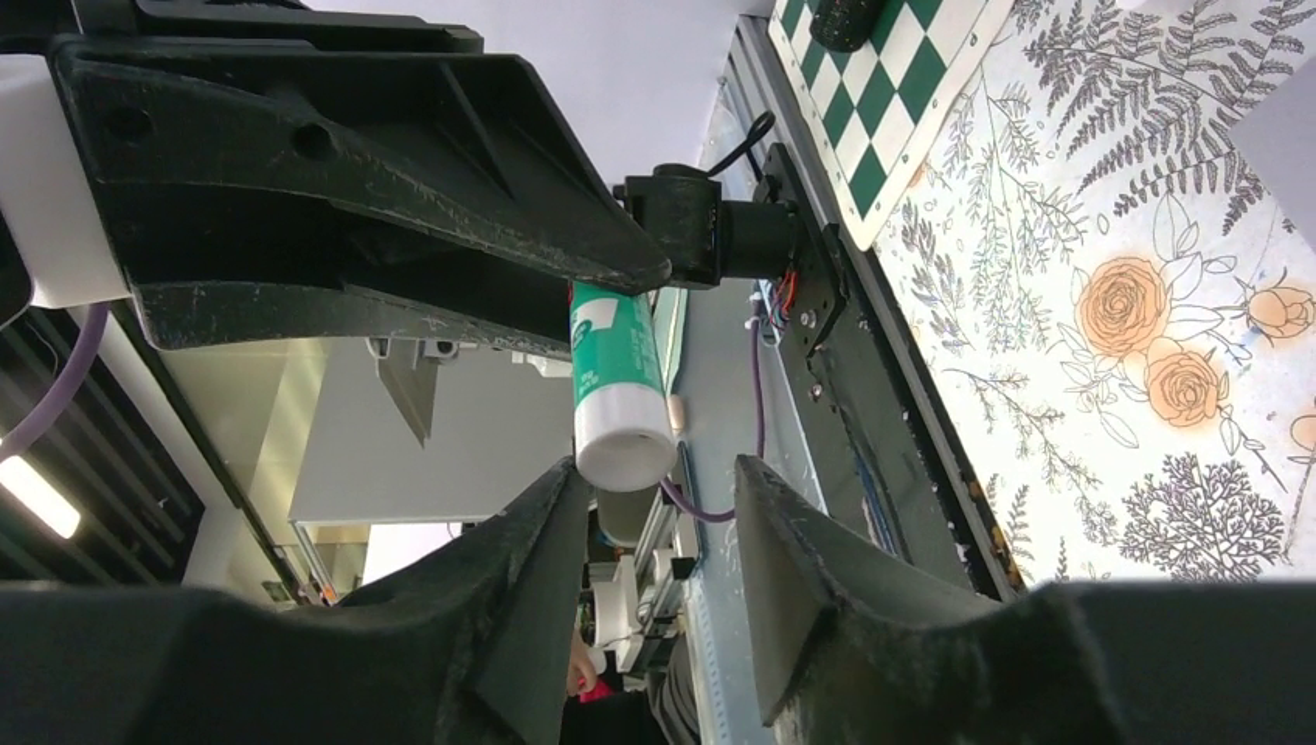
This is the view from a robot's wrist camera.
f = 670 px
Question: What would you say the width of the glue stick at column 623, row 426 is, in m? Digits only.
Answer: 0.018

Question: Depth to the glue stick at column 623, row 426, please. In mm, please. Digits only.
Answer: 127

